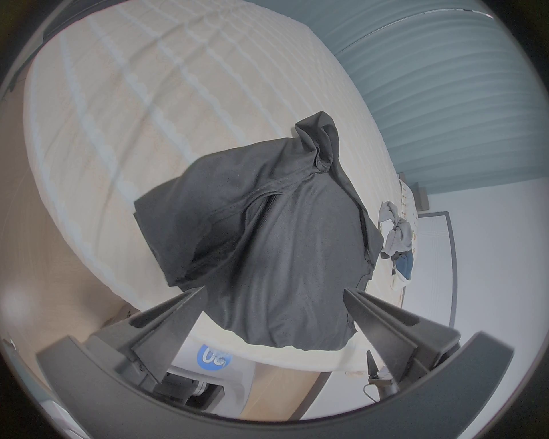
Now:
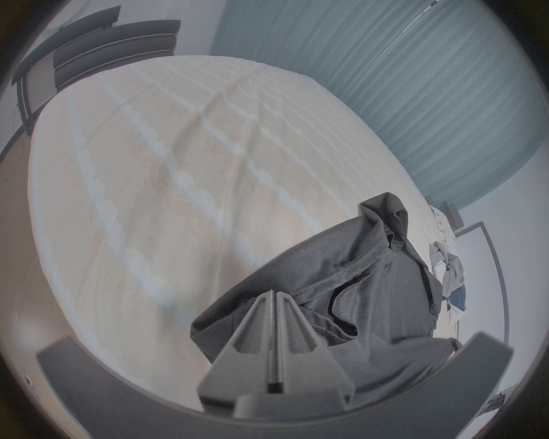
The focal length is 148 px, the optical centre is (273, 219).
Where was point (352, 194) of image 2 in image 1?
[287, 113]
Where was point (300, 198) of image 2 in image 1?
[218, 96]
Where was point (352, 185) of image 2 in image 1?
[289, 106]
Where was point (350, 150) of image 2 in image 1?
[307, 85]
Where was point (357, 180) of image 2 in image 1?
[299, 106]
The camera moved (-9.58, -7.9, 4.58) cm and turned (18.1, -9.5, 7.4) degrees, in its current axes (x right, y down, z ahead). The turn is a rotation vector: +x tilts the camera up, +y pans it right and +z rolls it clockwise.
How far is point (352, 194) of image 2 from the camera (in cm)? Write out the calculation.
Match in image 1: (287, 113)
Lens distortion: too large to triangulate
Depth ≈ 24.5 cm
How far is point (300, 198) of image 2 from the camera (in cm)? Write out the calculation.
Match in image 1: (218, 96)
Lens distortion: too large to triangulate
Depth ≈ 17.7 cm
